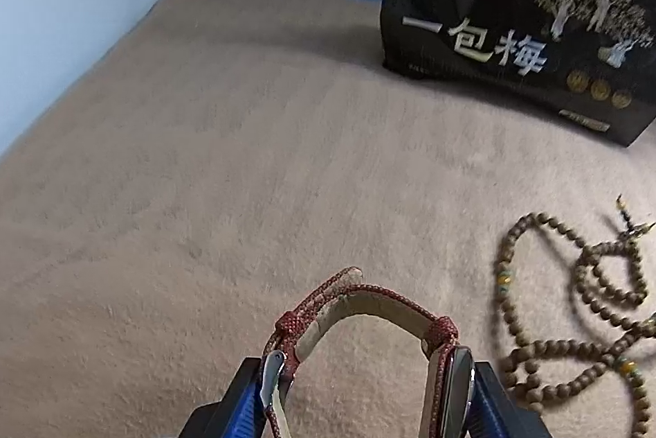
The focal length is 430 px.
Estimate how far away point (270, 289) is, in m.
0.185
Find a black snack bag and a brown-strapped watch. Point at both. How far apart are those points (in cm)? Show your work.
Black snack bag: pixel (517, 6), depth ≈ 25.5 cm
Brown-strapped watch: pixel (344, 296), depth ≈ 12.1 cm
Offset in the image plane ≈ 22.6 cm
Depth offset = 25.5 − 12.1 = 13.4 cm
Total distance = √(offset in the image plane² + depth offset²) = √(22.6² + 13.4²) = 26.3 cm
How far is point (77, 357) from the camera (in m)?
0.152
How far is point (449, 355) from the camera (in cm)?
10.8
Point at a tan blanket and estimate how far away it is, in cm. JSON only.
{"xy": [240, 153], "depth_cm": 23.6}
